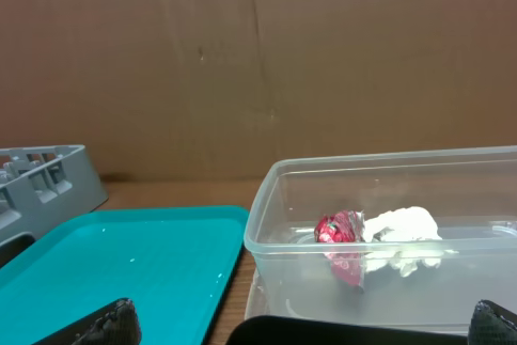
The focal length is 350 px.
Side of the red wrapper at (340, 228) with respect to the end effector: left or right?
Right
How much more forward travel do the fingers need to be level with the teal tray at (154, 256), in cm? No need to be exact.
30 centimeters
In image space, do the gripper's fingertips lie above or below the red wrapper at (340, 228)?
Below
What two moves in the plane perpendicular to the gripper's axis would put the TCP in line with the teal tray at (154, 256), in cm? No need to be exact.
Left: 19 centimeters, down: 19 centimeters
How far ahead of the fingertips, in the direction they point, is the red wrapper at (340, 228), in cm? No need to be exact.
27 centimeters
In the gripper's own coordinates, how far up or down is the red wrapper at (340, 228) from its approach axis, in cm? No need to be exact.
Down: 13 centimeters
